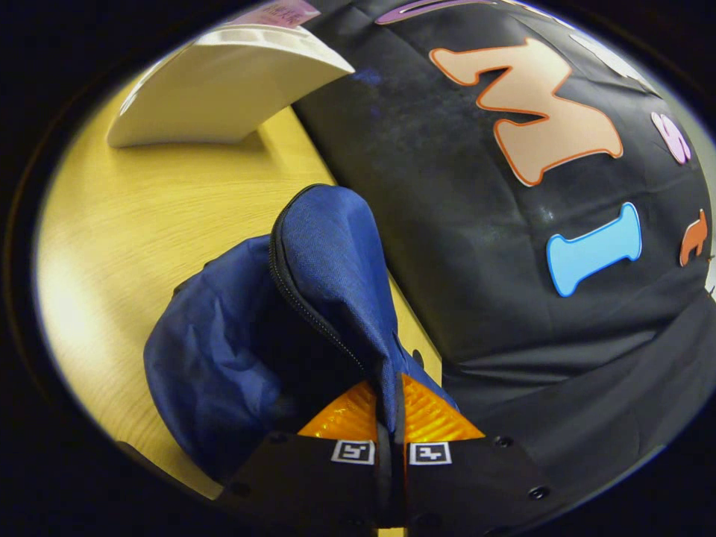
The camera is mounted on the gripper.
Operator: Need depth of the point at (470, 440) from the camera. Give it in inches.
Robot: The camera is 2.1 inches from the point at (470, 440).
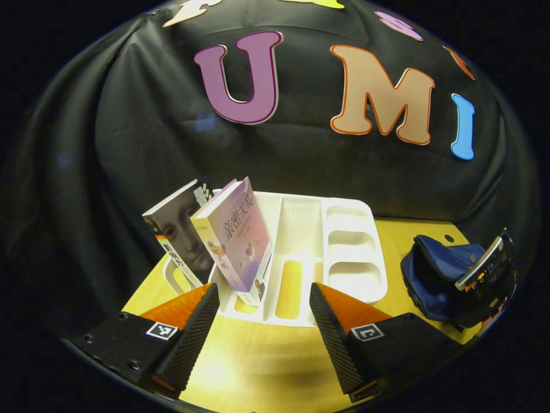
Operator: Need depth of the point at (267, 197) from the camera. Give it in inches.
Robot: The camera is 15.3 inches from the point at (267, 197).
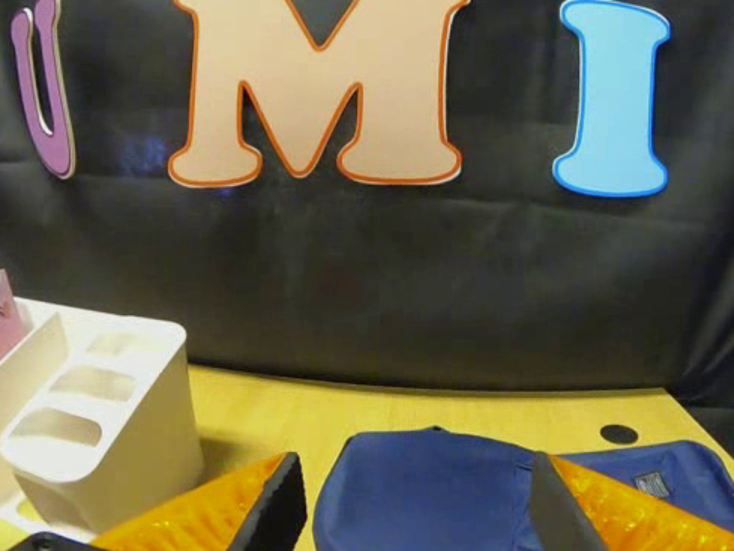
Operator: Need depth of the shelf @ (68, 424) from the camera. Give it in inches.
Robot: The camera is 12.8 inches from the shelf @ (68, 424).
